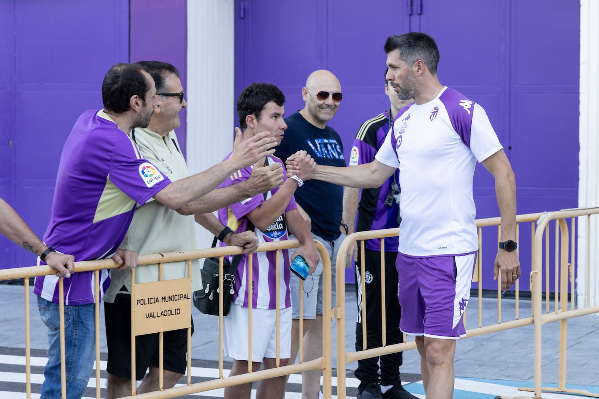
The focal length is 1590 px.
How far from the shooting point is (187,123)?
19.0 meters

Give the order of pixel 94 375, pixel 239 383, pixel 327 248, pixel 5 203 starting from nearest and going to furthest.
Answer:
pixel 5 203
pixel 239 383
pixel 327 248
pixel 94 375

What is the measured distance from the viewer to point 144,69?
345 inches

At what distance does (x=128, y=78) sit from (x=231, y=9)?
1208 centimetres

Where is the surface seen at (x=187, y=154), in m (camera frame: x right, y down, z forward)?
(-1.34, -0.53, 19.06)

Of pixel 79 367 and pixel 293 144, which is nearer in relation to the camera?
pixel 79 367

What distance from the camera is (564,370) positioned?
458 inches

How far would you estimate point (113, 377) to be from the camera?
8604mm

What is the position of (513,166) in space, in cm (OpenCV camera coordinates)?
(246, -38, 1837)

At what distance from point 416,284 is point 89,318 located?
6.69ft

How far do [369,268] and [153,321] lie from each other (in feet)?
11.7

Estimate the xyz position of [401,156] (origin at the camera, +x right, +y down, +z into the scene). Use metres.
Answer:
(0.59, -0.25, 9.21)

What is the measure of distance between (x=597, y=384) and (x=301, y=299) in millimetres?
3580

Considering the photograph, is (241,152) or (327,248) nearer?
(241,152)

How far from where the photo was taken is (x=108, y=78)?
8141 millimetres

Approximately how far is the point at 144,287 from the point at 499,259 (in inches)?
81.1

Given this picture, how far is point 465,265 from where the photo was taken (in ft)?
29.1

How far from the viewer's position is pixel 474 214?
29.6ft

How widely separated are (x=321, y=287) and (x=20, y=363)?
382 cm

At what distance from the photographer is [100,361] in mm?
13898

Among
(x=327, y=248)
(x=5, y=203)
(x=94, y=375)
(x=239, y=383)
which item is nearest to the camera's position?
(x=5, y=203)

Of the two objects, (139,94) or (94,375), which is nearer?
(139,94)

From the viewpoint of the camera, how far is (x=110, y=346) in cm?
847
